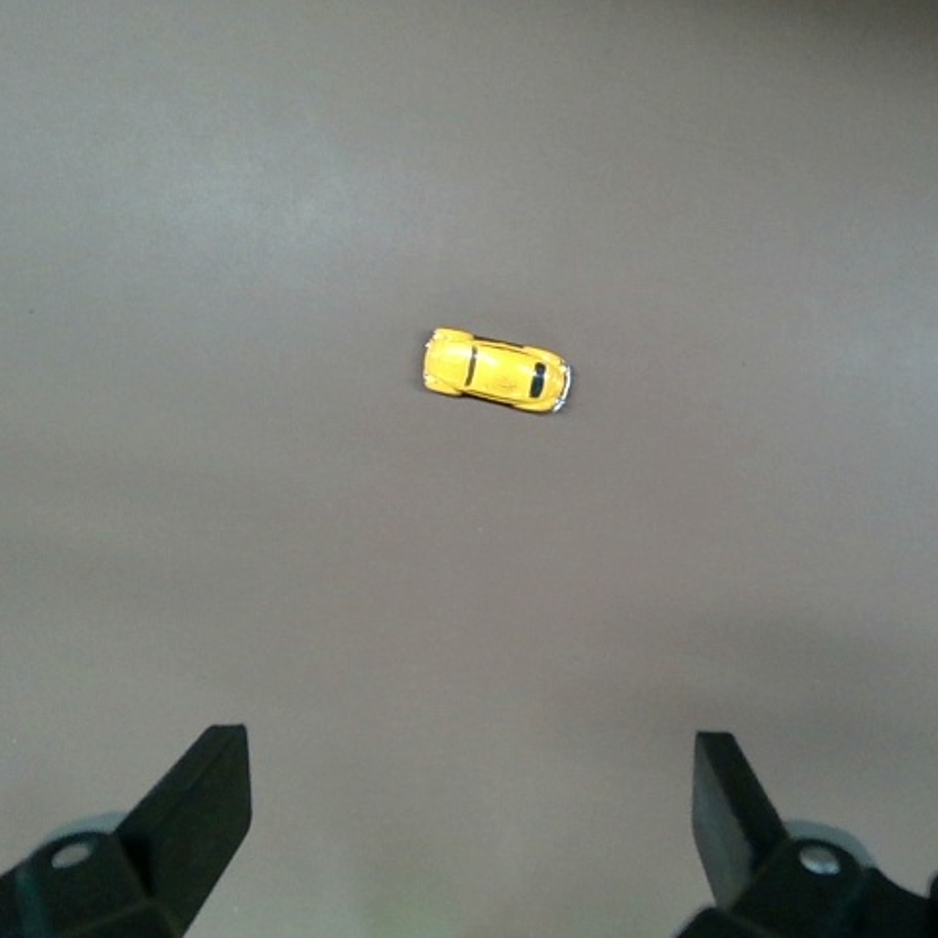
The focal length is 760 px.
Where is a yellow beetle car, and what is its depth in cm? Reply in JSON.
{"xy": [465, 365], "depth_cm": 55.2}
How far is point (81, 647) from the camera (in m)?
0.63
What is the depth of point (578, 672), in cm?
61.8
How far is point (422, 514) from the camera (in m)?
0.61
